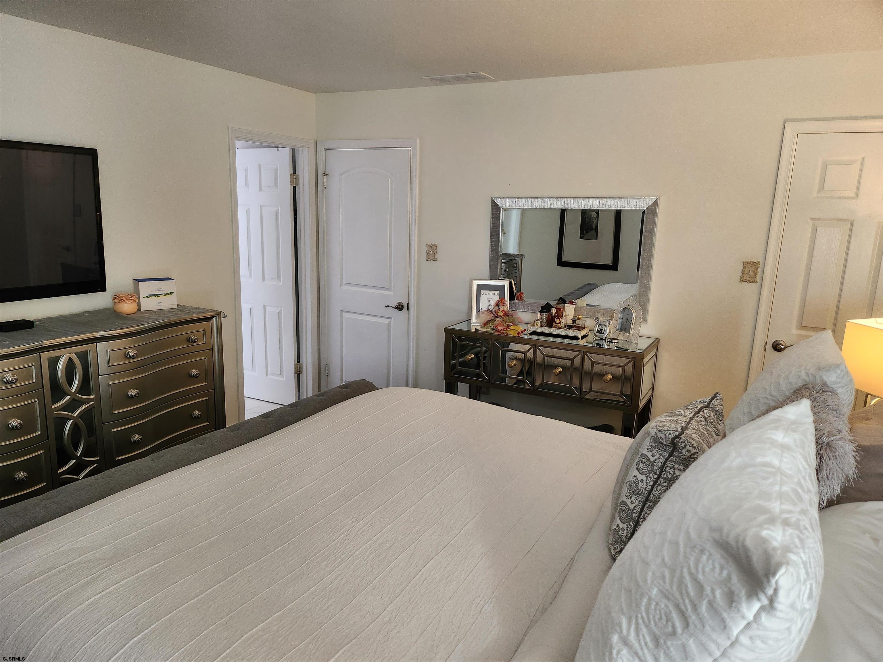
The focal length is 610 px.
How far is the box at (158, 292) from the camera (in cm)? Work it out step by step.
Endpoints: (134, 291), (175, 291)
Actual span ≈ 23.2 cm
Apparent span = 175 − 134 = 41 px
Depth = focal length × actual span / apparent span = 610 × 23.2 / 41 = 345.2 cm
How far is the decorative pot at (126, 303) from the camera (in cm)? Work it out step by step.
Endpoints: (112, 301), (138, 301)
Actual span ≈ 13.9 cm
Apparent span = 138 − 112 = 26 px
Depth = focal length × actual span / apparent span = 610 × 13.9 / 26 = 326.1 cm
